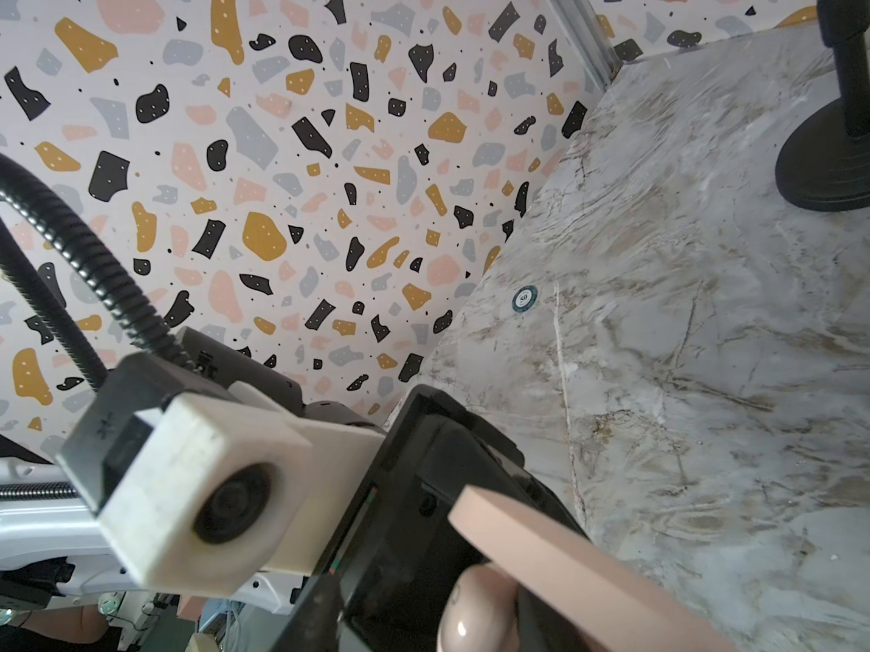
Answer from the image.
Lateral offset direction of the earbud at (476, 634) relative to the TCP: left or right? Answer: right
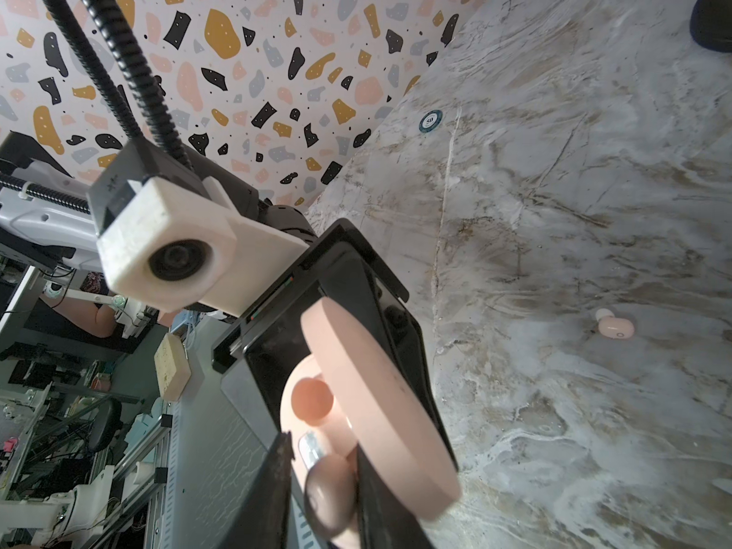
Lateral offset direction of the pale pink pebble-shaped plastic case at (397, 435) relative to the TCP: left or right? Answer: right
